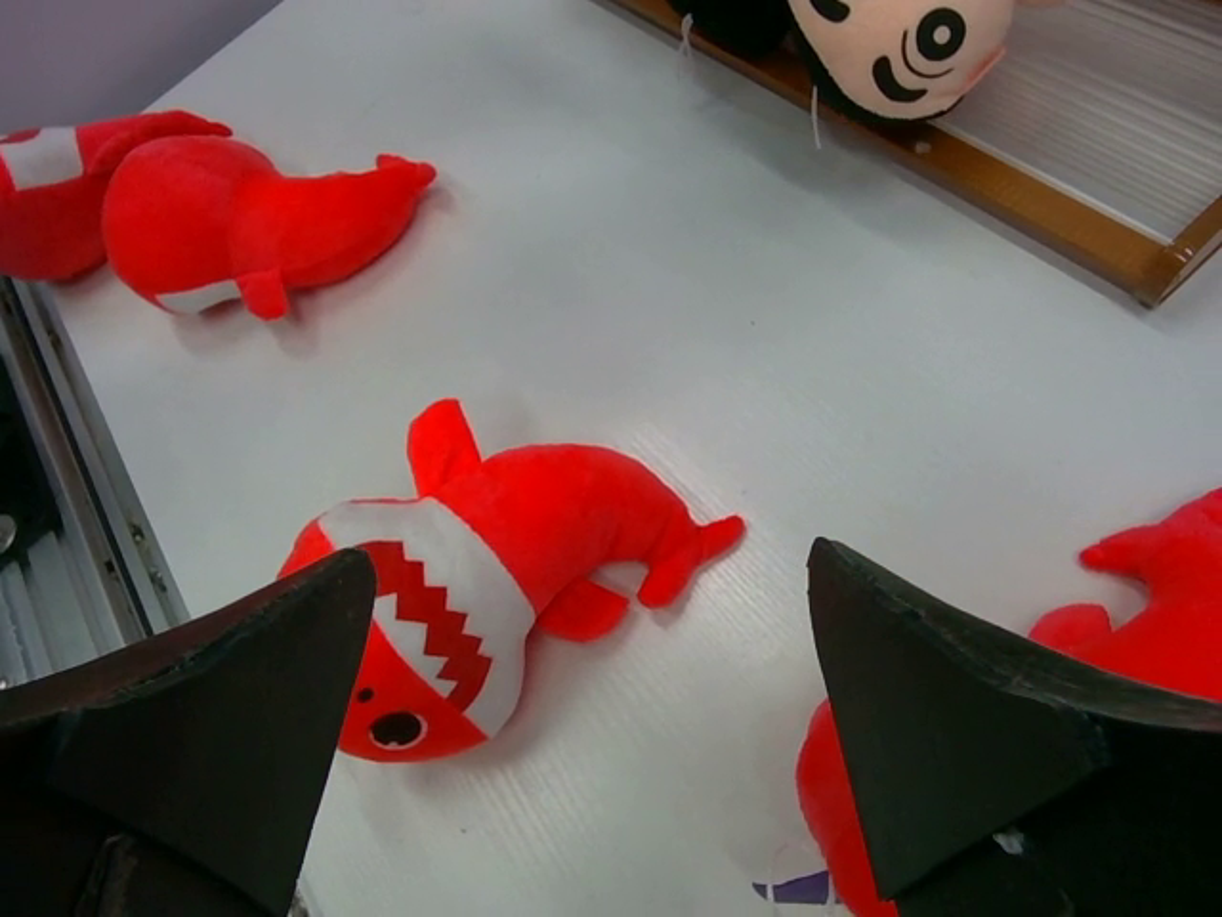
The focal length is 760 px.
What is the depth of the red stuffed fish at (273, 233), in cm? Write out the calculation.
True span ≈ 17.5 cm
Edge pixels: (103, 217), (390, 244)
Span in pixels = √((390 − 103)² + (244 − 217)²) = 288 px
Depth = focal length × true span ÷ span in pixels = 760 × 17.5 ÷ 288 = 46.2 cm
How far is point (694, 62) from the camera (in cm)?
50.8
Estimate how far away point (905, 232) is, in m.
0.413
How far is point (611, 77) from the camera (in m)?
0.524
